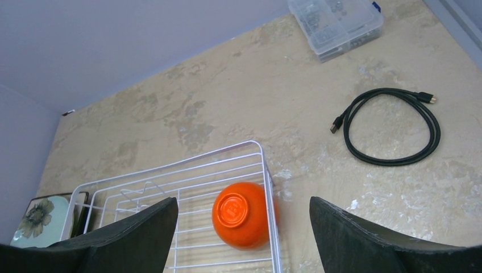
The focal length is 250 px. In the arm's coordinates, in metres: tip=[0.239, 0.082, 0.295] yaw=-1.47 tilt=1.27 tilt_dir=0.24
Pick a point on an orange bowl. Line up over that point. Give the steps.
Orange bowl: pixel (240, 216)
Spot straight below the gripper: (320, 244)
Offset right in the image ≈ -0.097 m
Offset up in the image ≈ 0.037 m
Image right, in the arm's axes = (cos(yaw), sin(yaw)) = (cos(-1.47), sin(-1.47)) = (0.101, -0.995)
Image up, in the arm's axes = (-sin(yaw), cos(yaw)) = (0.995, 0.101)
Move = offset right × image right + offset up × image up = -0.097 × (0.101, -0.995) + 0.037 × (0.995, 0.101) = (0.027, 0.100) m
Target = tip + move = (0.239, 0.082) + (0.027, 0.100) = (0.266, 0.182) m
Distance to move = √(0.027² + 0.100²) = 0.104 m
Already lined up (within 0.02 m)? 0.104 ≥ 0.02, so no
